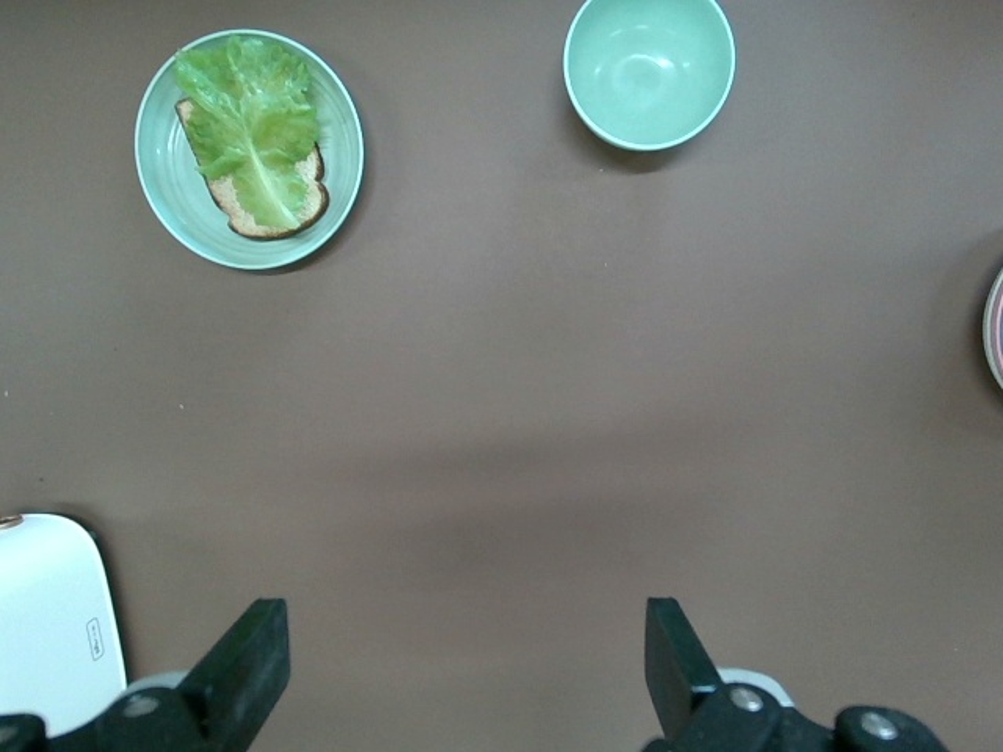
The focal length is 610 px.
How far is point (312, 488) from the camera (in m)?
0.58
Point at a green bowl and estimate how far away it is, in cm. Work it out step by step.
Position in the image: (649, 63)
Edge pixels: (564, 75), (732, 75)
Size in pixels = 732 − 564 = 168 px
Real size ≈ 13.5 cm
Distance = focal length × real size / size in pixels = 610 × 13.5 / 168 = 49.0 cm
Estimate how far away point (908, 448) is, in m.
0.56
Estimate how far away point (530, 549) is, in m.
0.58
